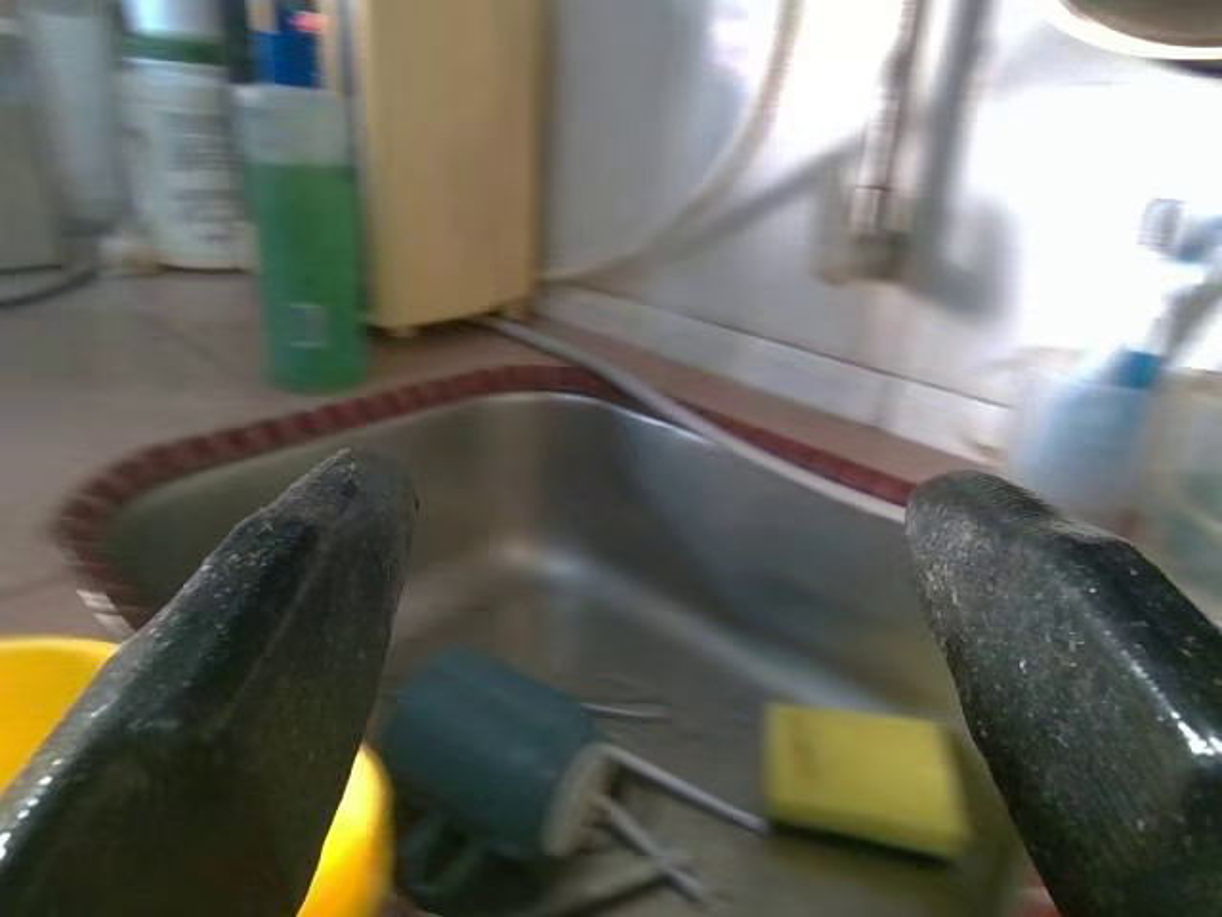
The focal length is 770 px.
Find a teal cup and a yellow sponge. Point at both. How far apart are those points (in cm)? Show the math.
Teal cup: pixel (480, 757), depth ≈ 34.9 cm
Yellow sponge: pixel (869, 776), depth ≈ 38.7 cm
Difference across the image ≈ 19.4 cm
Depth difference = 38.7 − 34.9 = 3.8 cm
Total distance = √(difference across the image² + depth difference²) = √(19.4² + 3.8²) = 19.8 cm
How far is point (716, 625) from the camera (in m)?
0.50
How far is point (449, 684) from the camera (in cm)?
36.9
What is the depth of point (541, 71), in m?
0.59
